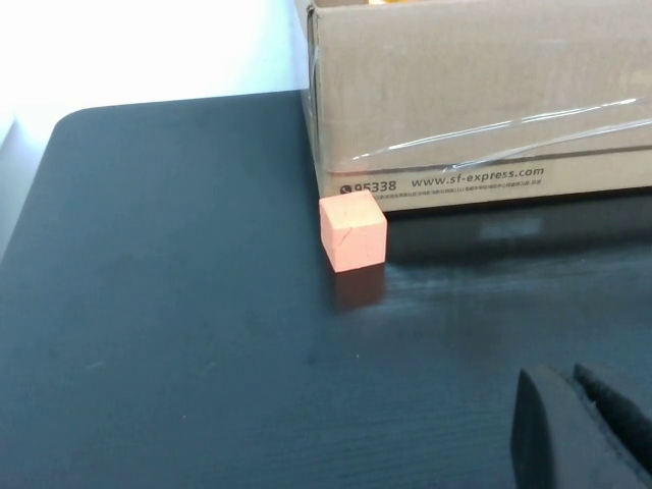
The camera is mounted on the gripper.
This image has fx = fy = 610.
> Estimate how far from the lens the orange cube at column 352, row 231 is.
Around 15.1 in.
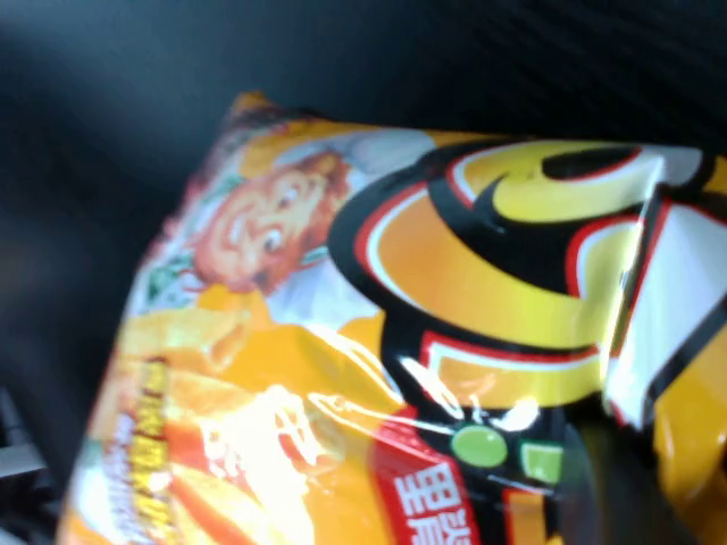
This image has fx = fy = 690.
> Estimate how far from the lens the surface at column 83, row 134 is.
Around 13.1 in.
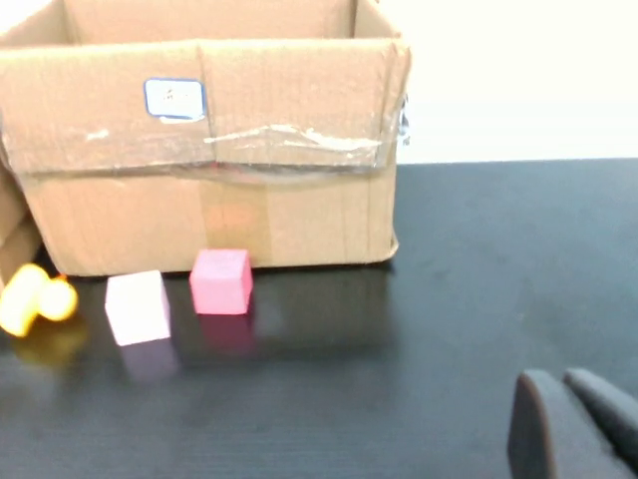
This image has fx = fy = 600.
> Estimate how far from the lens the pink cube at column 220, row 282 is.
Around 17.4 in.
